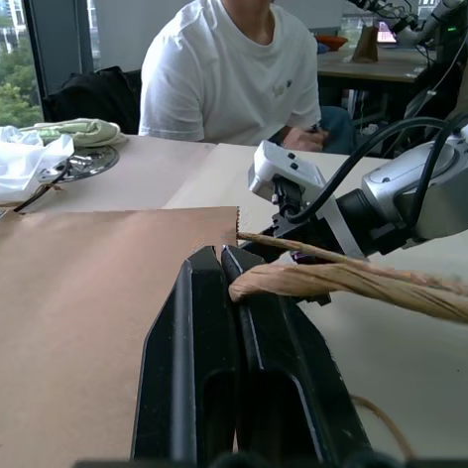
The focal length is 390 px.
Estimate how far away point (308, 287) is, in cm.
7.0
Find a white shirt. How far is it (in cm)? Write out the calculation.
Pixel: (215, 86)
Edge pixels: (143, 69), (316, 75)
Apparent size = √((316 − 143)² + (75 − 69)²) = 173 px
Real size ≈ 39.6 cm
Distance = focal length × real size / apparent size = 390 × 39.6 / 173 = 89.3 cm
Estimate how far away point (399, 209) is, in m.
0.249
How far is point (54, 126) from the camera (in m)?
0.659
